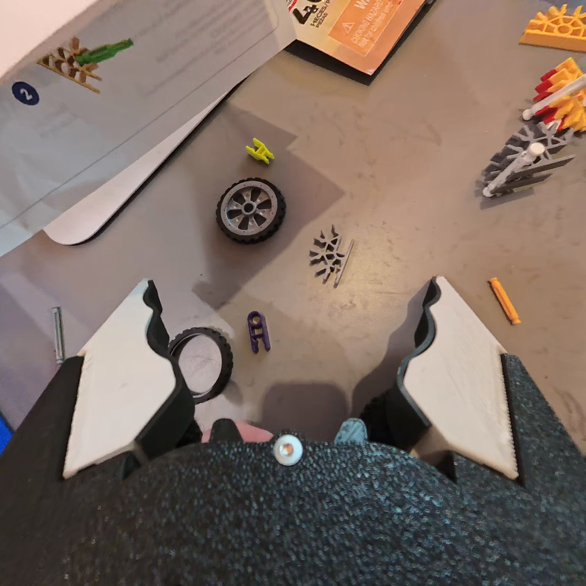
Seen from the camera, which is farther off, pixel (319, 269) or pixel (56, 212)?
Pixel (319, 269)

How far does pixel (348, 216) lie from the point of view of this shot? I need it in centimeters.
15.5 cm

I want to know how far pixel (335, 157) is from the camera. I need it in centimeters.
16.3 cm

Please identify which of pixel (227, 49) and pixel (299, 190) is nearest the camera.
Pixel (227, 49)

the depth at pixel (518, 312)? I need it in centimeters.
12.9 cm

